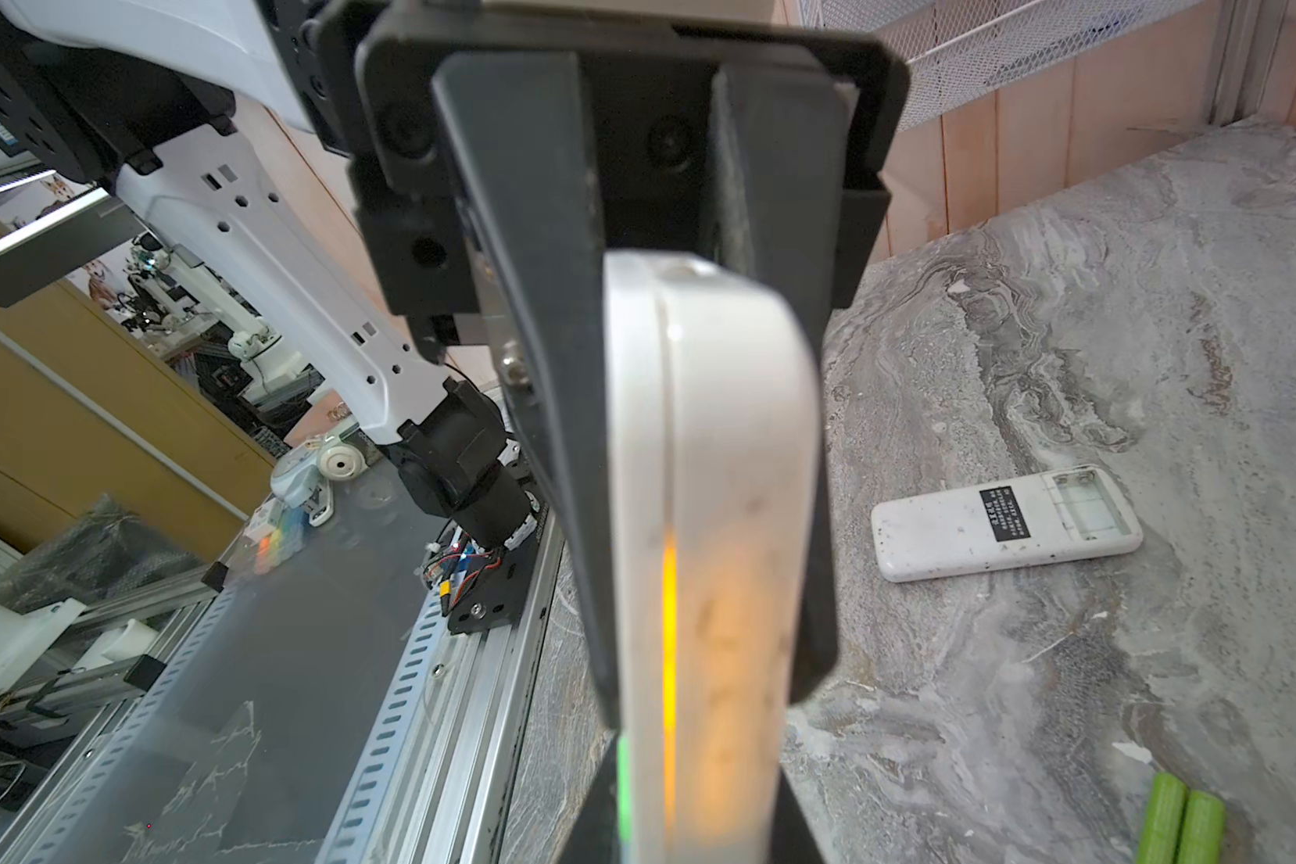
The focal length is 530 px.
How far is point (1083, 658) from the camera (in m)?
0.260
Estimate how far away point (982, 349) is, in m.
0.429
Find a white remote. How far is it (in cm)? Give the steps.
Position in the image: (1059, 516)
Opposite edges: (999, 481), (1012, 567)
Size in the image = sqrt((1012 - 999)**2 + (567 - 481)**2) = 87 px
True size ~ 5.2 cm
Distance = focal length * true size / size in the image = 530 * 5.2 / 87 = 31.7 cm
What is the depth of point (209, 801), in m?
0.427
